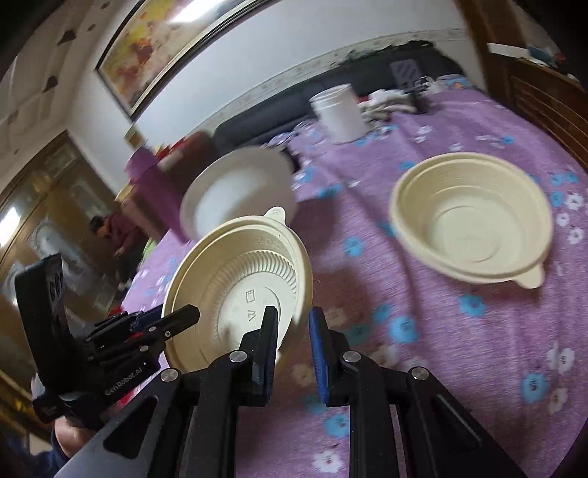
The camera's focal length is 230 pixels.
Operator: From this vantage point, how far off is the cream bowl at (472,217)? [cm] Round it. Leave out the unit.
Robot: 17
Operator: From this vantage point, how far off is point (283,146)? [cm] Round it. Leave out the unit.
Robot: 39
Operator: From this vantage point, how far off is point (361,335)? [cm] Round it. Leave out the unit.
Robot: 16
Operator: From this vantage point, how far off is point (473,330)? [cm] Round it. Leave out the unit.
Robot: 11
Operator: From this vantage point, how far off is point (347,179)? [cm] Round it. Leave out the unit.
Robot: 31
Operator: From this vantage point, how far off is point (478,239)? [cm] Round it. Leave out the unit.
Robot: 15
